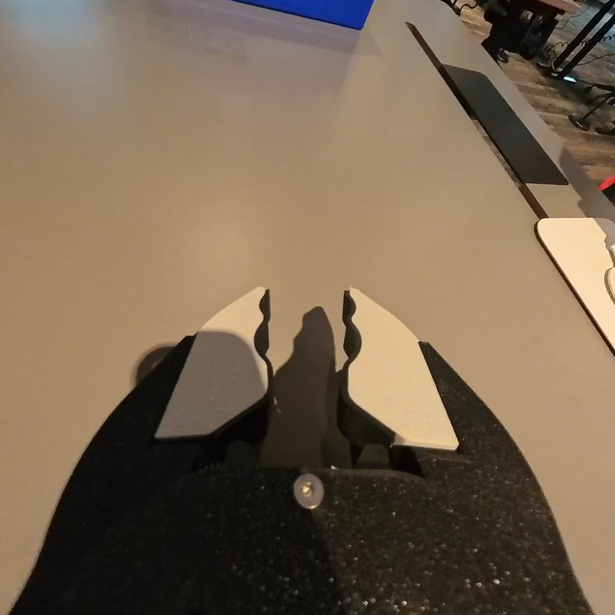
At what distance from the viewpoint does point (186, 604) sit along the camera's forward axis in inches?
1.44

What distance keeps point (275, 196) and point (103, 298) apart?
0.463 feet

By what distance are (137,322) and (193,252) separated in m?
0.057

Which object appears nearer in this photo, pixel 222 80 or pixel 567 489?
pixel 567 489

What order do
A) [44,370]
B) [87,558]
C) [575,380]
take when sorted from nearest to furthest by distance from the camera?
[87,558] → [44,370] → [575,380]

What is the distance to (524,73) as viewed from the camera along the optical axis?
303.9 cm

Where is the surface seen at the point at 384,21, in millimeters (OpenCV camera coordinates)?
(125, -468, 430)

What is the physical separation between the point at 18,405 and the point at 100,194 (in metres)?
0.133

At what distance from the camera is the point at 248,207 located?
0.203 m

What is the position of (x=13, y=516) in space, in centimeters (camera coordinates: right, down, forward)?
(-12.0, 8.6, 10.6)

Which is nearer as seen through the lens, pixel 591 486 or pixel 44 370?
pixel 44 370

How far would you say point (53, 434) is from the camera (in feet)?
0.394

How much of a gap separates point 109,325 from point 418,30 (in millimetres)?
653

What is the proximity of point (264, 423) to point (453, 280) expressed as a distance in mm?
214

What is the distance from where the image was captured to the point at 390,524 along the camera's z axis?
0.045m

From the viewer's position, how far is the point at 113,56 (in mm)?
233

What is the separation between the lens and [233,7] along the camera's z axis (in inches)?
12.71

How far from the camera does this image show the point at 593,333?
0.247 metres

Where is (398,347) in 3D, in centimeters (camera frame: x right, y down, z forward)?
(3.0, 1.3, 8.7)

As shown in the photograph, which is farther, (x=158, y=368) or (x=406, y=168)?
(x=406, y=168)

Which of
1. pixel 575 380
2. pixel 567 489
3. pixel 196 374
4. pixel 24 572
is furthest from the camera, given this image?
pixel 575 380

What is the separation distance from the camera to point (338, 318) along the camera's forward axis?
18.4 cm

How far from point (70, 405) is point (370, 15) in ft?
2.094
